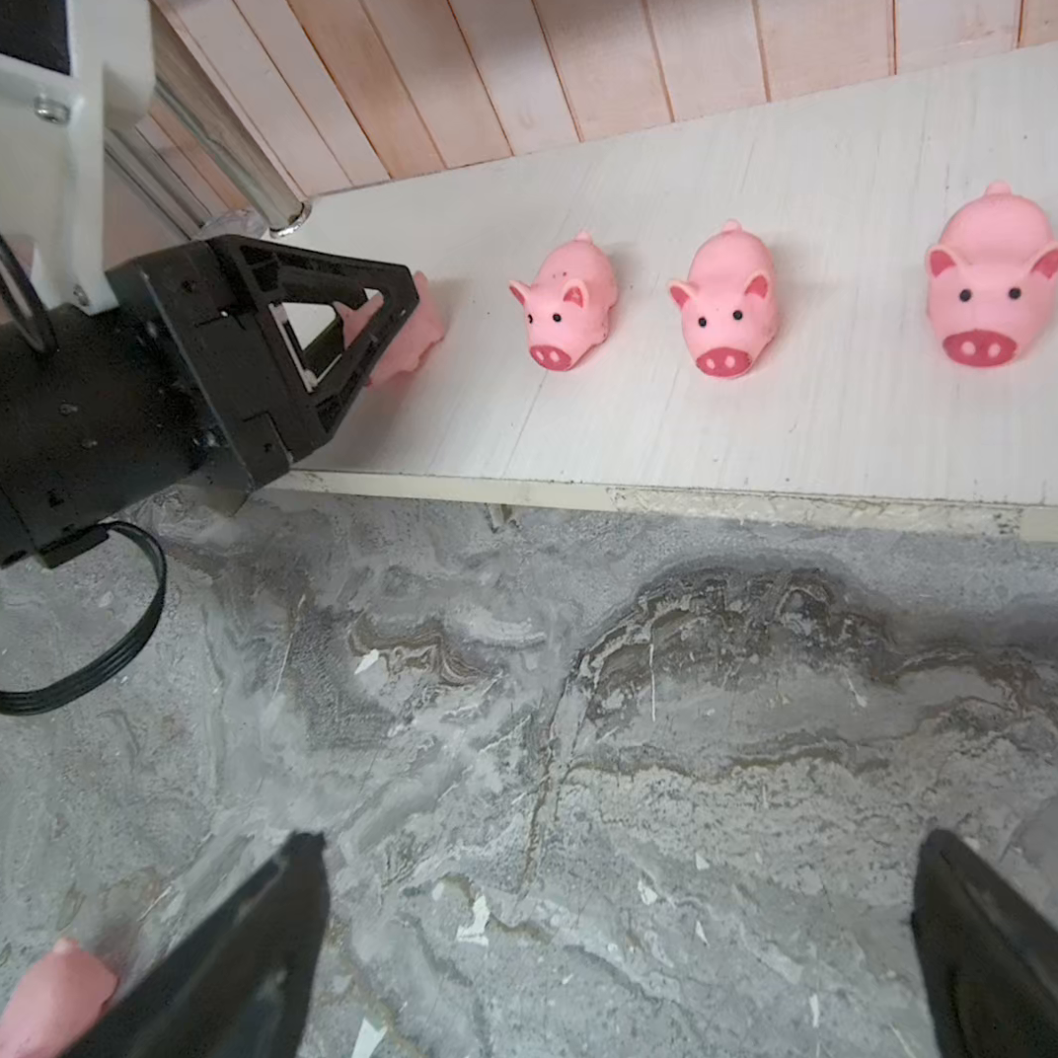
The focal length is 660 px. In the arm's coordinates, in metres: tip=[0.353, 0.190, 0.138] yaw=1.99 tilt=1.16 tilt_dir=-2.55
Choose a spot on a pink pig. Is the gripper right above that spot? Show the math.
Pink pig: pixel (997, 261)
Spot straight below the gripper: (790, 963)
Offset right in the image ≈ 0.091 m
Offset up in the image ≈ 0.139 m
Image right, in the arm's axes = (cos(yaw), sin(yaw)) = (cos(1.99), sin(1.99)) = (-0.407, 0.913)
Image up, in the arm's axes = (-sin(yaw), cos(yaw)) = (-0.913, -0.407)
Move = offset right × image right + offset up × image up = 0.091 × (-0.407, 0.913) + 0.139 × (-0.913, -0.407) = (-0.164, 0.027) m
New position = tip + move = (0.353, 0.190) + (-0.164, 0.027) = (0.189, 0.217) m
Distance to move = √((-0.164)² + 0.027²) = 0.166 m
Lined up (within 0.02 m)? 0.166 ≥ 0.02, so no
